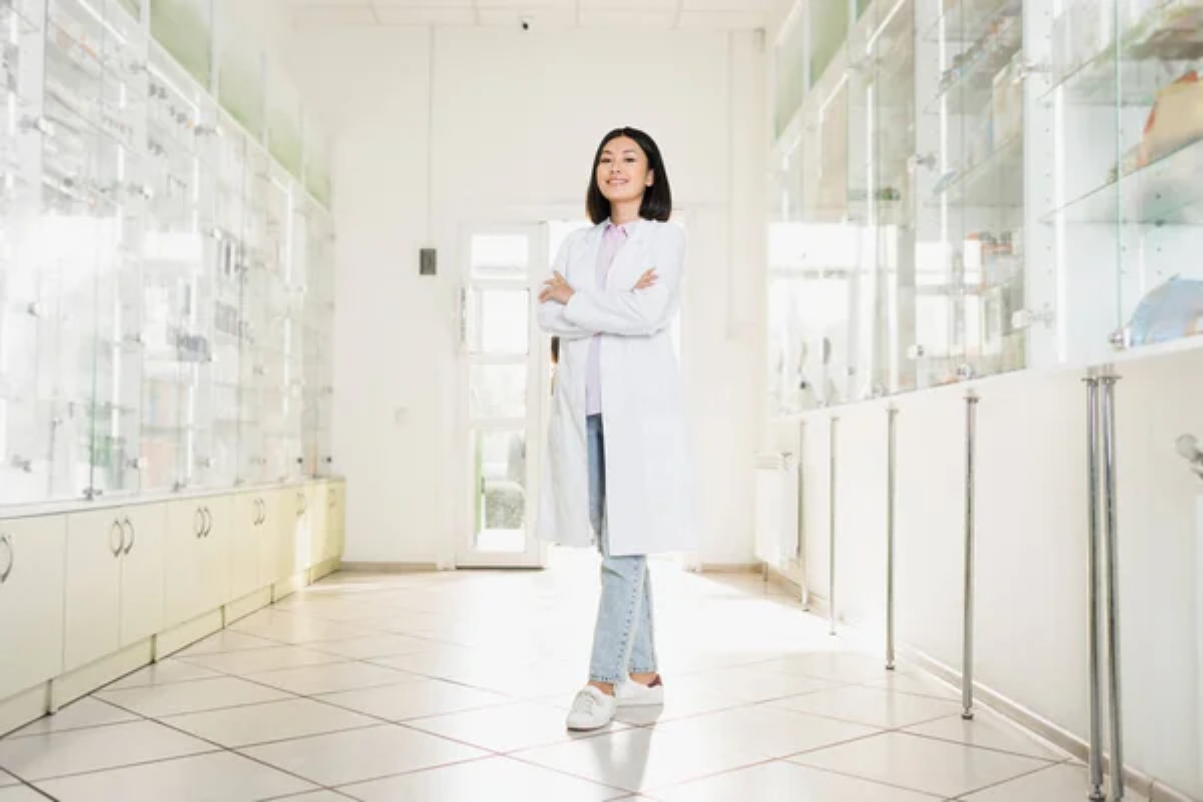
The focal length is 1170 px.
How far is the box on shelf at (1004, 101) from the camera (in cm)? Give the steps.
Endpoints: (1017, 53), (993, 149)
Real size ~ 24.7 cm
Size in pixels = sqrt((1017 - 993)**2 + (149 - 53)**2) = 99 px
Distance from the camera = focal length * real size / size in pixels = 1170 * 24.7 / 99 = 291.9 cm
